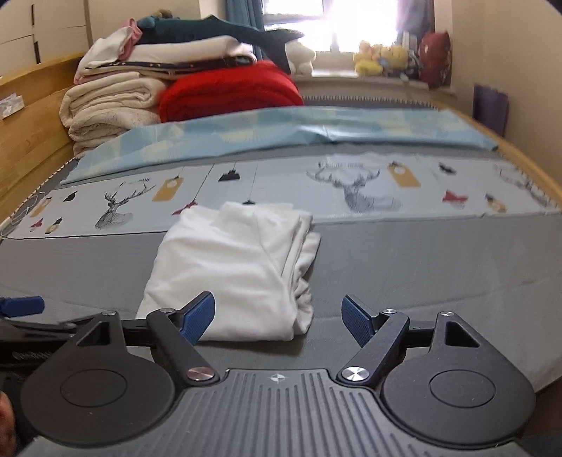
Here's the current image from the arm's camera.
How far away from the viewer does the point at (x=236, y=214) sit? 17.9 in
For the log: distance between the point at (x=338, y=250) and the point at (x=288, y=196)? 7.9 in
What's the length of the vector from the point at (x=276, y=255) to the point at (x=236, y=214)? 5.0 in
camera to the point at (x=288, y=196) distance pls 23.1 in
